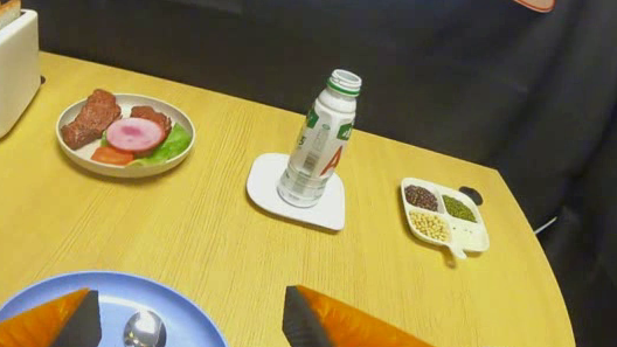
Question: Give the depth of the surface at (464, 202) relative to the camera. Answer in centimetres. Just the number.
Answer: 64.0

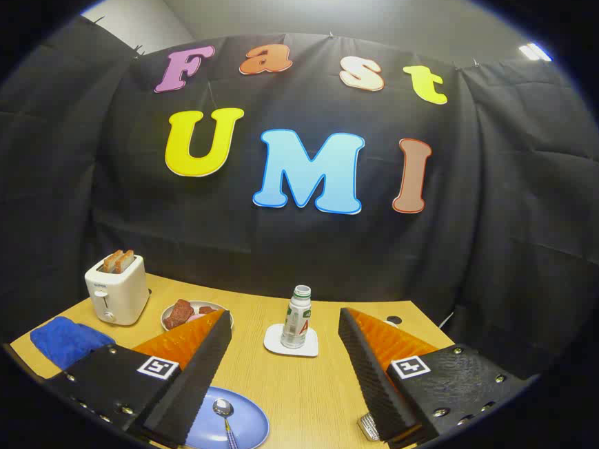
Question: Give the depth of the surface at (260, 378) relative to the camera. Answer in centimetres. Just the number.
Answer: 36.9

